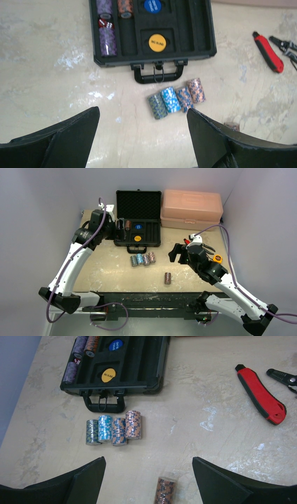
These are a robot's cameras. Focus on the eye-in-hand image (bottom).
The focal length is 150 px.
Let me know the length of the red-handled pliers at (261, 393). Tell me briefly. close to 6.2in
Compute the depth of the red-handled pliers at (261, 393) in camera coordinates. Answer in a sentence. Its depth is about 12.4in.
